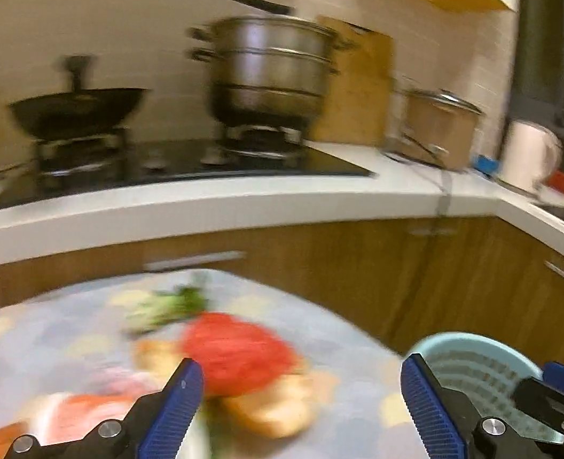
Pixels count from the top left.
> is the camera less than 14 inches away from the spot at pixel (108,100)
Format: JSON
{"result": false}
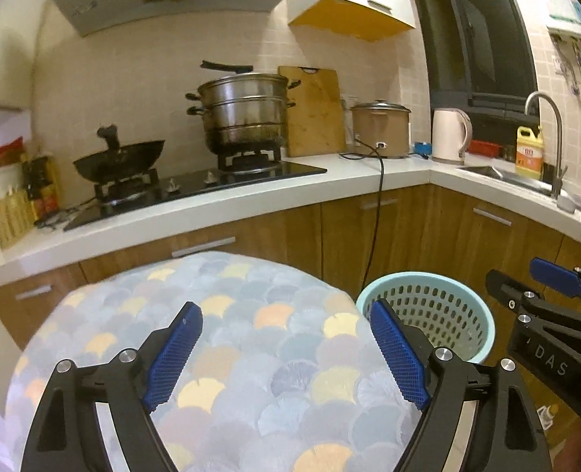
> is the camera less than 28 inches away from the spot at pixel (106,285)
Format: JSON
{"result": true}
